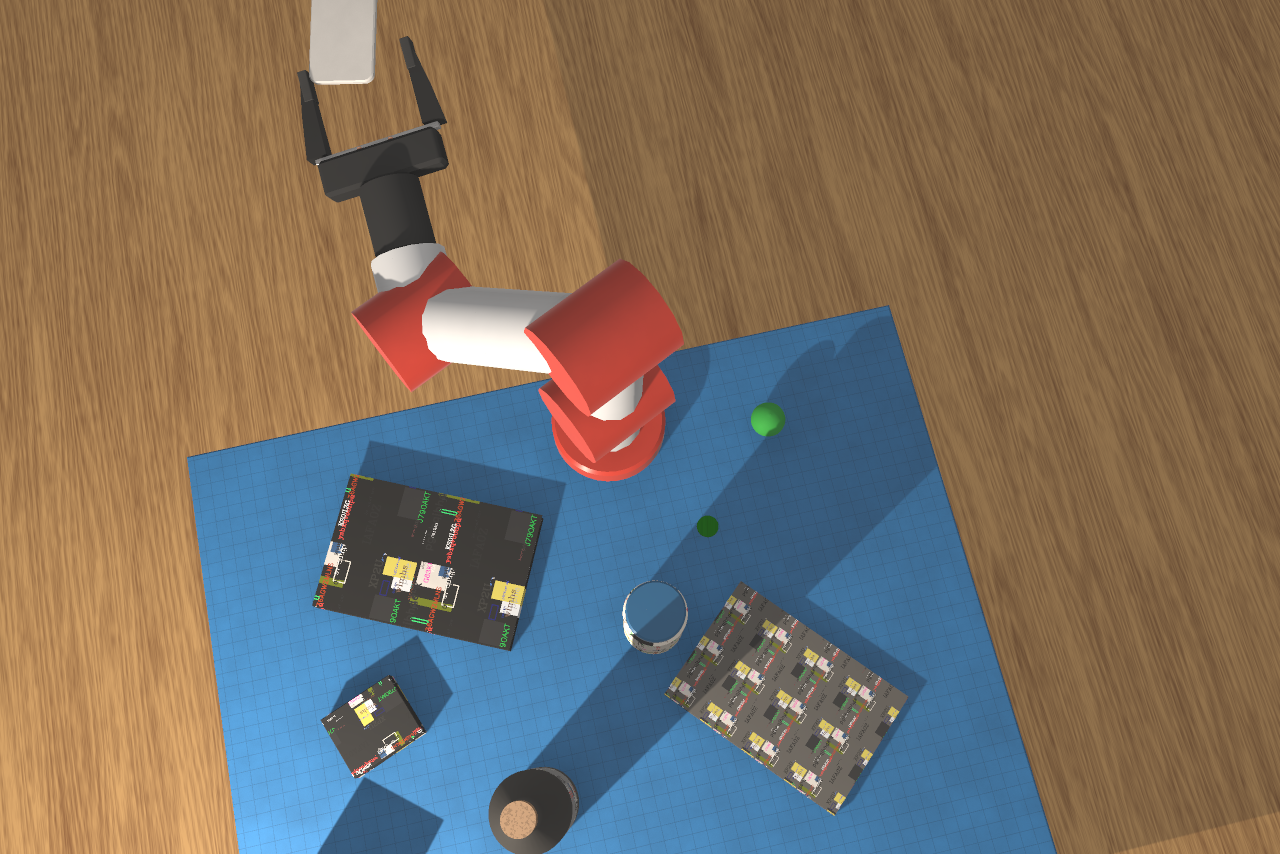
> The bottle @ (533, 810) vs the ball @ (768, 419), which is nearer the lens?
the bottle
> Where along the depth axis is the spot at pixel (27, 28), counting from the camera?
around 251 centimetres
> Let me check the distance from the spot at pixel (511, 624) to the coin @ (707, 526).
around 25 centimetres
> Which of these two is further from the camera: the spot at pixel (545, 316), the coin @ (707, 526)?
the coin @ (707, 526)
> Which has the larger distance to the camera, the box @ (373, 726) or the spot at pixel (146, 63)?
the spot at pixel (146, 63)
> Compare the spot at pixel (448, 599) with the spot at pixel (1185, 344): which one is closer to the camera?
the spot at pixel (448, 599)
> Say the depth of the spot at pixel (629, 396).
around 114 centimetres
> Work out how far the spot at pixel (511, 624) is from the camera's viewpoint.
around 129 centimetres
